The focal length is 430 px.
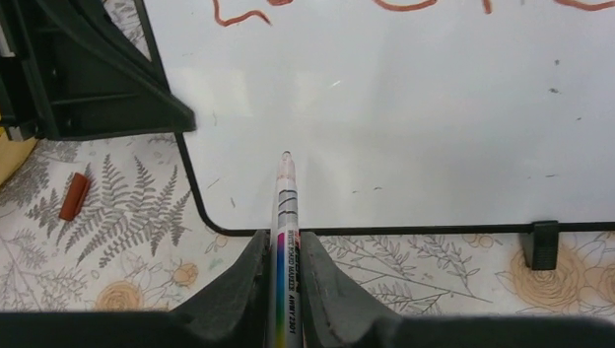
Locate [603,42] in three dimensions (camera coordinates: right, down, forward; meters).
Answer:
(0.132, -0.058, 0.197)

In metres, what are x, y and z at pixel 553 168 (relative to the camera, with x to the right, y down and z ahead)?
(0.129, -0.003, 0.228)

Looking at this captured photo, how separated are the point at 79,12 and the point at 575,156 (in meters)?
0.279

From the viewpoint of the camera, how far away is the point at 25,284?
1.072 feet

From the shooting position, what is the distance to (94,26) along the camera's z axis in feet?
0.789

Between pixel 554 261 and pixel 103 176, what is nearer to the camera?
pixel 554 261

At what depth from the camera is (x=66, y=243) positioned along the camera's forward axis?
337mm

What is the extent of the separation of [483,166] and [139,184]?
26.3 centimetres

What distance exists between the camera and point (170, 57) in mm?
234

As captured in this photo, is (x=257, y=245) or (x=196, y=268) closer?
(x=257, y=245)

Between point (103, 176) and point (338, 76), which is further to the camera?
point (103, 176)

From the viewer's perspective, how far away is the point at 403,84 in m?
0.221

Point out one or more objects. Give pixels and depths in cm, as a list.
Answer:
- marker [285, 225]: 15.5 cm

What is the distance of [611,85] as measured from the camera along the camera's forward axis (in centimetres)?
20.5

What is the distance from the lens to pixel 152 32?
230 millimetres

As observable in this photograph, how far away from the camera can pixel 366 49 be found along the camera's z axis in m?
0.216

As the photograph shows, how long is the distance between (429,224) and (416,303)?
2.02 inches

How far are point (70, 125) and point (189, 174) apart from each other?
7.6 centimetres
